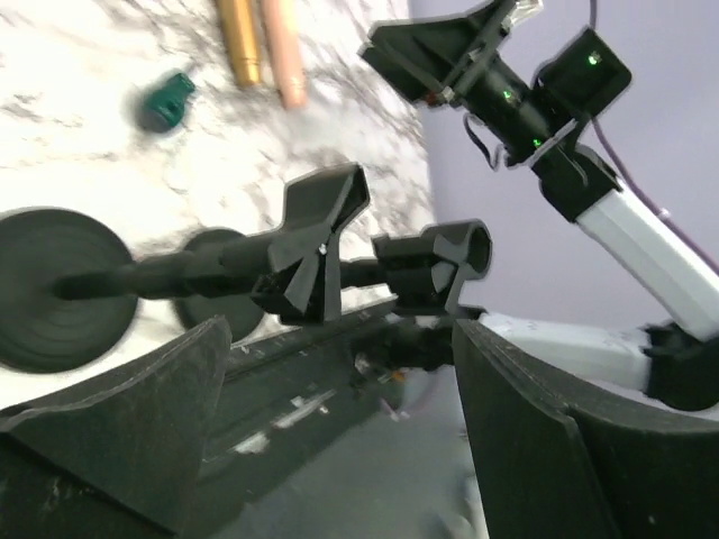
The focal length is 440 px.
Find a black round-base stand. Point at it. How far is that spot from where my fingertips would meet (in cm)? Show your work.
Where the fingertips would meet: pixel (343, 330), depth: about 14.9 cm
Black round-base stand: pixel (51, 334), depth: about 28.1 cm
Forward = object depth - fingertip depth = 28.1 - 14.9 = 13.2 cm
Right of the fingertips: about -19.5 cm
Down from the fingertips: about 1.9 cm
Straight-line distance = sqrt(forward^2 + right^2 + down^2) = sqrt(13.2^2 + (-19.5)^2 + 1.9^2) = 23.6 cm
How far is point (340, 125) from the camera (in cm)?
61.7
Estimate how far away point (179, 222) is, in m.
0.381
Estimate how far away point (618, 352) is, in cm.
49.3
